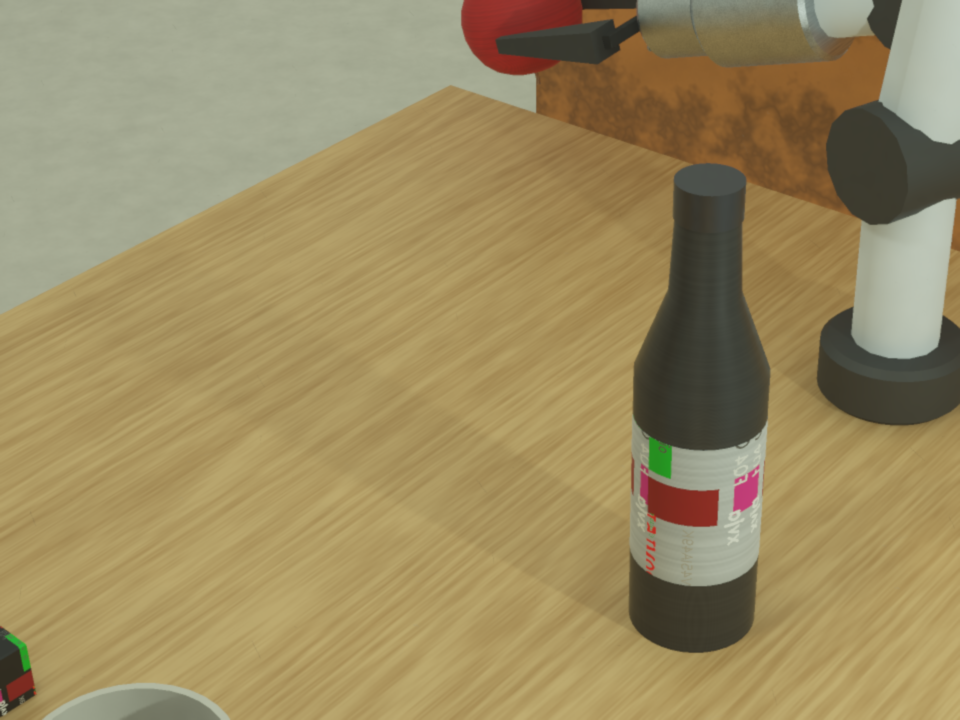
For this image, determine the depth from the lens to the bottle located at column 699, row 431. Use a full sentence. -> The z-distance from the camera to the bottle located at column 699, row 431 is 82.2 centimetres.
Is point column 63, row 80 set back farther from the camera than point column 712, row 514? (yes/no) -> yes
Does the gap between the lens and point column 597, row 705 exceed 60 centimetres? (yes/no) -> yes
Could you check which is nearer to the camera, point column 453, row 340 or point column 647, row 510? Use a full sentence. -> When point column 453, row 340 and point column 647, row 510 are compared by distance to the camera, the closer is point column 647, row 510.
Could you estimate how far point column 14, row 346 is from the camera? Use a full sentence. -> Point column 14, row 346 appears at a camera distance of 113.4 centimetres.
